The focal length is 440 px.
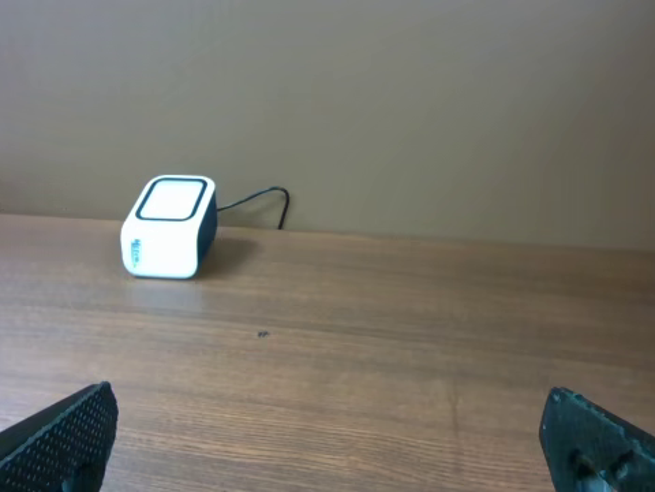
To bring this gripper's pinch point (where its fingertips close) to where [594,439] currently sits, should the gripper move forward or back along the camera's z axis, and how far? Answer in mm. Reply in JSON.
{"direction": "back", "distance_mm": 19}

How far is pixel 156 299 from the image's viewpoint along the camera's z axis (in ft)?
1.547

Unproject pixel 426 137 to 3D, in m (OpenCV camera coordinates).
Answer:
(0.127, -0.139, 0.567)

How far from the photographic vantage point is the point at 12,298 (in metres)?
0.470

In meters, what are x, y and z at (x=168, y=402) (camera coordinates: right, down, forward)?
(-0.123, 0.121, 0.342)

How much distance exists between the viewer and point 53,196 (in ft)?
2.201

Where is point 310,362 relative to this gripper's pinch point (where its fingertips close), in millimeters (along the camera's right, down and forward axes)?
(-15, 67, 292)

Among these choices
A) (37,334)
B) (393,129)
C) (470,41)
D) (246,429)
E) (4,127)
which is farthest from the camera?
(4,127)

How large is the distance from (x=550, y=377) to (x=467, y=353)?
0.230 feet

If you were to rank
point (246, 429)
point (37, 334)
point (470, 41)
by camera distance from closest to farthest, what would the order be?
point (246, 429), point (37, 334), point (470, 41)

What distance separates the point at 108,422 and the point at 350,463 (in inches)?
9.43

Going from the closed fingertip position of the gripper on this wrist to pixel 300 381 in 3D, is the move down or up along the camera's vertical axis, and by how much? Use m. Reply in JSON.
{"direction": "down", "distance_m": 0.078}

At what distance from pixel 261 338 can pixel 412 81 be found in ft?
1.160

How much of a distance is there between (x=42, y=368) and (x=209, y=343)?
0.139m

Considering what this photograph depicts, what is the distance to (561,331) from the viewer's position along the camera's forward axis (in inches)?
17.05

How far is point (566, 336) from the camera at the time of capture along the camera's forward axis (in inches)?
16.79

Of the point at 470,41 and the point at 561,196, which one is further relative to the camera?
the point at 561,196

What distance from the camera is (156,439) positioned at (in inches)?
12.28

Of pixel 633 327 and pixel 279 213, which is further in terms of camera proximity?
pixel 279 213

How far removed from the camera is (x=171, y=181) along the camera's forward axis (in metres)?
0.559

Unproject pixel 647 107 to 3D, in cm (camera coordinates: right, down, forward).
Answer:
(38.2, -16.5, 52.2)

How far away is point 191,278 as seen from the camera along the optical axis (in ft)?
1.686

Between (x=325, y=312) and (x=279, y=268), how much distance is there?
0.349 ft

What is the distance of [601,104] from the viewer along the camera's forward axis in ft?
1.725

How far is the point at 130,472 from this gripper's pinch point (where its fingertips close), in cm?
25.9

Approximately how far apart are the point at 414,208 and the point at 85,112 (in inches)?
18.58

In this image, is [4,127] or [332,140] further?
[4,127]
